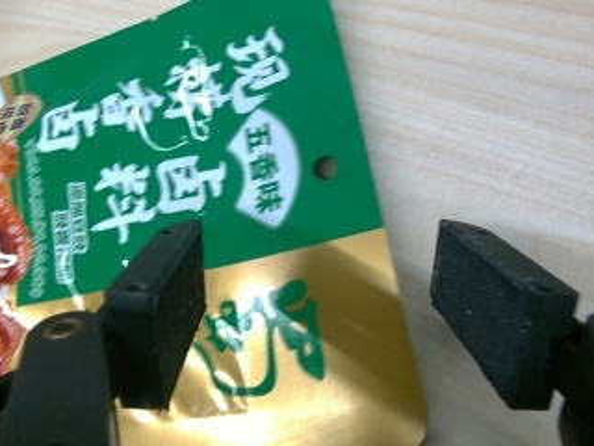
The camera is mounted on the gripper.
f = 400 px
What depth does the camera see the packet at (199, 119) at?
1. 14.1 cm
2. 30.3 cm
1. 14.1 cm
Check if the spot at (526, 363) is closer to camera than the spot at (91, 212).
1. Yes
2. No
1. Yes
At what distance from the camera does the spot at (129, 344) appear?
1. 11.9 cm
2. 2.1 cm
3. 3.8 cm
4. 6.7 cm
4. 6.7 cm
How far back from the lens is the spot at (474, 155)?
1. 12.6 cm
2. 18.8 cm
1. 12.6 cm
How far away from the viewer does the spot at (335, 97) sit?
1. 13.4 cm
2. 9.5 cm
1. 13.4 cm
